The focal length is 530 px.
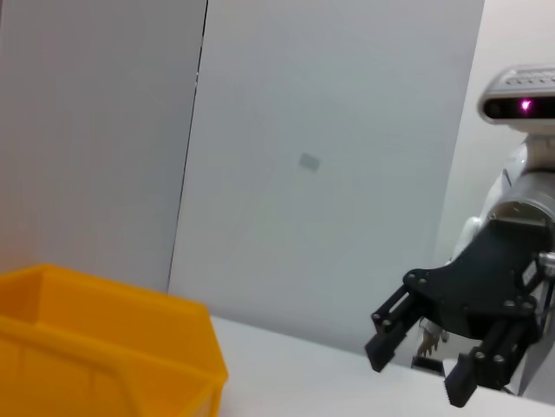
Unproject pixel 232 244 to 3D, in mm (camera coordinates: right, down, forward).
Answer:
(-65, 56, 873)

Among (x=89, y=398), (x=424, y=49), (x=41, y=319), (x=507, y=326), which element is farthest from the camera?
(x=424, y=49)

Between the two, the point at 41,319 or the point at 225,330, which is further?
the point at 225,330

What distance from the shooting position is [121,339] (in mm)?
523

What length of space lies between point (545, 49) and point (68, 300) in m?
2.64

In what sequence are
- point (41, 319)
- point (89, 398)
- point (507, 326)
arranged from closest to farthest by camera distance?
point (507, 326) → point (89, 398) → point (41, 319)

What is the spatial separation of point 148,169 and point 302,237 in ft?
0.86

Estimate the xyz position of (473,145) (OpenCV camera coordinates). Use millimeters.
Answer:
(1008, -328, 2669)

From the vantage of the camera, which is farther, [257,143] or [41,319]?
[257,143]

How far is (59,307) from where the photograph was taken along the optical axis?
1.782 feet

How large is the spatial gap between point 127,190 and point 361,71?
1.269 feet

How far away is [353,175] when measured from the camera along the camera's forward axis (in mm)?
818

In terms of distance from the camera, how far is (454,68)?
2.523 ft

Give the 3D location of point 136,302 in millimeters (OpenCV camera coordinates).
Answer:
(-132, 90, 518)

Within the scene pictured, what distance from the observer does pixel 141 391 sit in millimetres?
514

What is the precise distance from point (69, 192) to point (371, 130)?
0.45 meters

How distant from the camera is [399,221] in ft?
2.65

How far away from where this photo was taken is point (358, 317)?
834 millimetres

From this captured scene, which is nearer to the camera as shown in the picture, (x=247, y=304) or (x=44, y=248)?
(x=44, y=248)

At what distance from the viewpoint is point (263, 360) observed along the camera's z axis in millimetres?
706

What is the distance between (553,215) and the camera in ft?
1.18

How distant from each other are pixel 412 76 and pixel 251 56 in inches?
9.78

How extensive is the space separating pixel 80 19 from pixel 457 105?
51.9 centimetres
